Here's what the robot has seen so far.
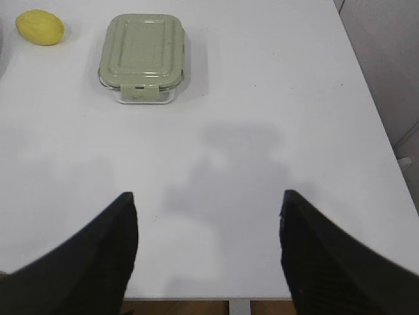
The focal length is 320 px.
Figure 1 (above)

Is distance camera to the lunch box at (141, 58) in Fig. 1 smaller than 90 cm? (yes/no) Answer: Yes
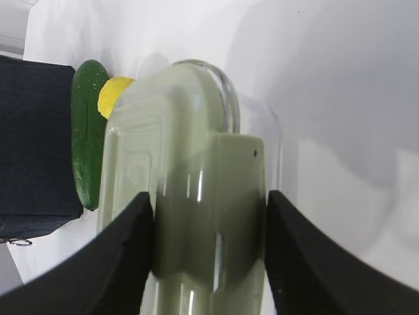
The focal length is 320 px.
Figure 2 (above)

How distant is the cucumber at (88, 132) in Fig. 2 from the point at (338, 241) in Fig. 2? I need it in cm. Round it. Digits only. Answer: 29
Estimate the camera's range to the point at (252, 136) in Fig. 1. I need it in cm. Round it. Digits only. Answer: 43
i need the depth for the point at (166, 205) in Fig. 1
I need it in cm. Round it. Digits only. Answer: 37
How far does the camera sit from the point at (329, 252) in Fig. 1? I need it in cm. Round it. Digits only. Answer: 8
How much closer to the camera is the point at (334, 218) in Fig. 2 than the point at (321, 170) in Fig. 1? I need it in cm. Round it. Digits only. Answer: 24
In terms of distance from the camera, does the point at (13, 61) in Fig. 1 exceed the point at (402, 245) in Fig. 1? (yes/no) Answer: Yes
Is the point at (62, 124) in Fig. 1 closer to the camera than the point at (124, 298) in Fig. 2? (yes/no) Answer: No
